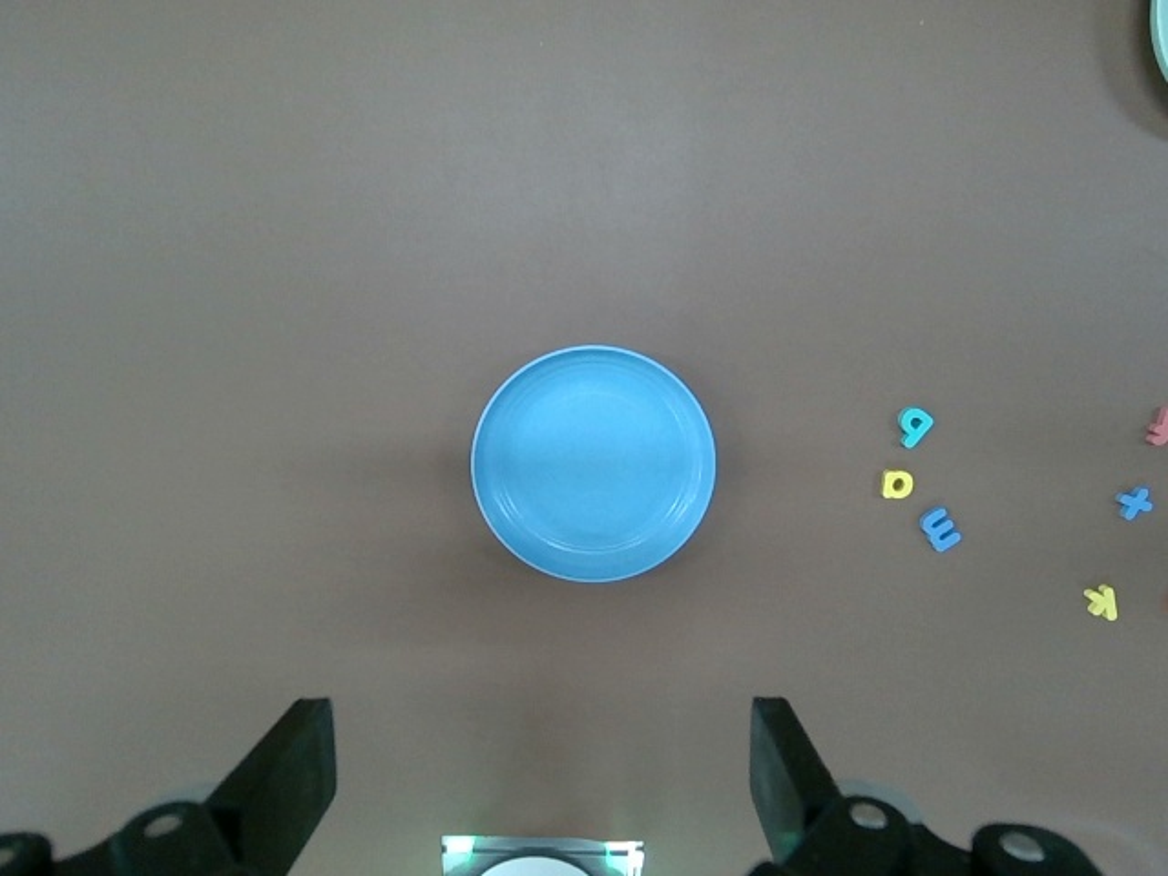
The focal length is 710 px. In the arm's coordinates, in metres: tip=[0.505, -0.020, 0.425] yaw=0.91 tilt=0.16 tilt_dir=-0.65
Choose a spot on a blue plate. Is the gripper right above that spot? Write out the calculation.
Blue plate: pixel (594, 442)
Going straight down, the gripper lands at: (575, 392)
Gap right in the image ≈ 0.015 m
Gap up in the image ≈ -0.043 m
Image right, in the arm's axes = (cos(yaw), sin(yaw)) = (cos(0.91), sin(0.91)) = (0.614, 0.790)
Image up, in the arm's axes = (-sin(yaw), cos(yaw)) = (-0.790, 0.614)
Move = gap right · image right + gap up · image up = 0.015 · (0.614, 0.790) + (-0.043) · (-0.790, 0.614) = (0.043, -0.015) m
Goal = tip + move = (0.505, -0.020) + (0.043, -0.015) = (0.548, -0.035) m
Distance to move = √(0.043² + (-0.015)²) = 0.046 m
Lined up (within 0.02 m)? 0.046 ≥ 0.02, so no
